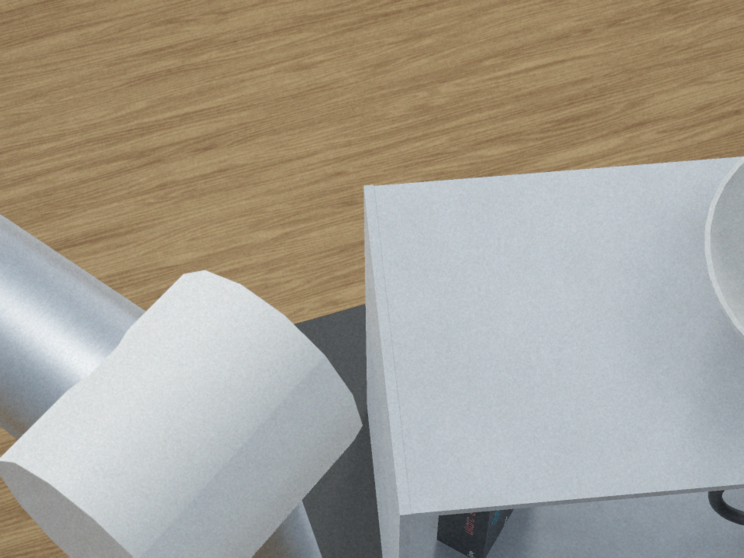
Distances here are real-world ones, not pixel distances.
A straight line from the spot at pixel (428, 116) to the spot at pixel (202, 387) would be 173.3cm long.
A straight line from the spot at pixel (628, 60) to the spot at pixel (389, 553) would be 149.4cm long.
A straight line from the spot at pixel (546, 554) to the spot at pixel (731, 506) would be 14.3cm long.
